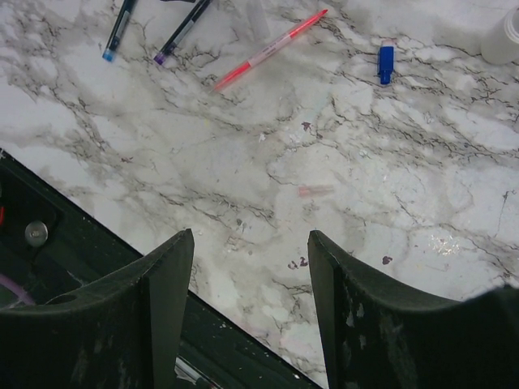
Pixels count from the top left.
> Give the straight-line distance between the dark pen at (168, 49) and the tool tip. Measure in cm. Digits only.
27.9
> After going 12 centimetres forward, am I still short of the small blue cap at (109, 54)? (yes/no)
Yes
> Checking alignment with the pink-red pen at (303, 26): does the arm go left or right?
right
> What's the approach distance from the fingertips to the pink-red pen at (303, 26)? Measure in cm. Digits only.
25.3
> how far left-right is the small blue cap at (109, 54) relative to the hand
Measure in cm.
left: 16.4
